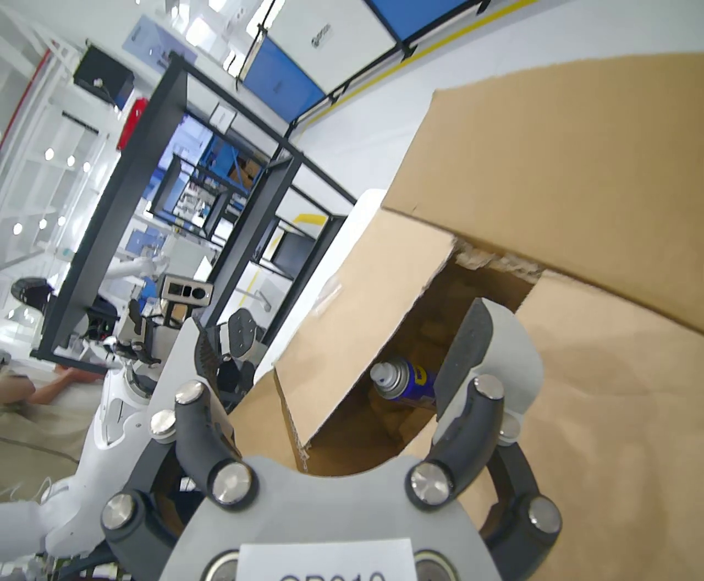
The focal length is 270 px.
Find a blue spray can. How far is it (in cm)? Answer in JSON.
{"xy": [399, 380], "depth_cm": 25.3}
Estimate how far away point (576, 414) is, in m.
0.114
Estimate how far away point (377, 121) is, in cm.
206.4
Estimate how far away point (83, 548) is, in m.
0.375
